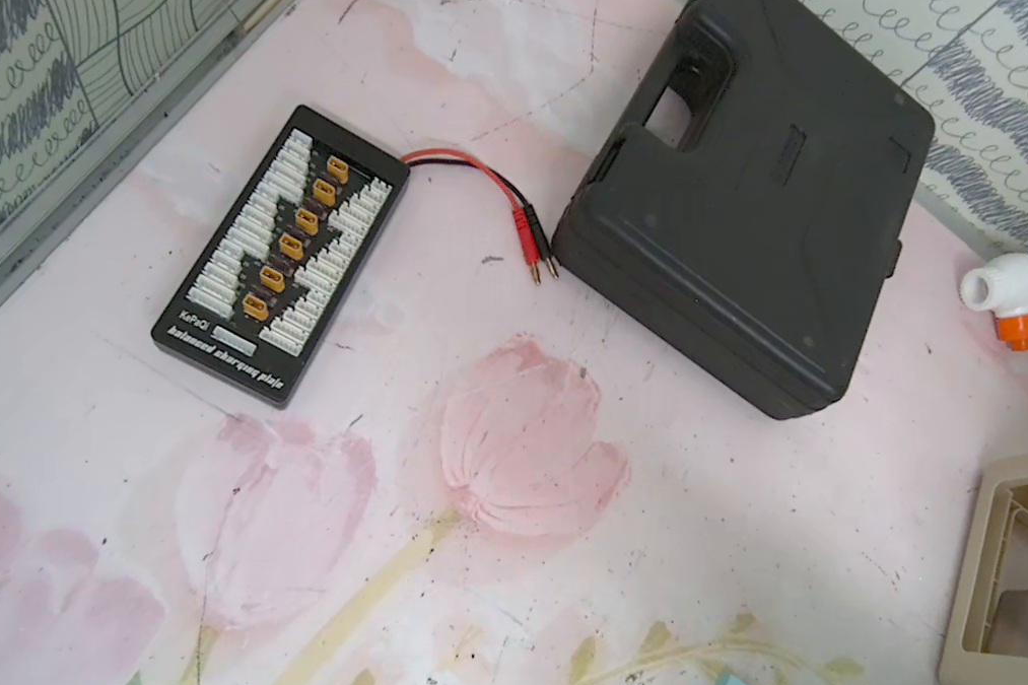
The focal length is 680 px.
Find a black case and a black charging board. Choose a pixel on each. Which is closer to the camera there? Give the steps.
Black case: at (736, 241), depth ≈ 38.5 cm
Black charging board: at (249, 313), depth ≈ 33.7 cm
Depths: 33.7 < 38.5
Closer: black charging board
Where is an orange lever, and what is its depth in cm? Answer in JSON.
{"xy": [1020, 329], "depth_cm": 51.5}
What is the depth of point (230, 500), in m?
0.329
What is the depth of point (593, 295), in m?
0.421
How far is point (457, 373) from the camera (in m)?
0.381
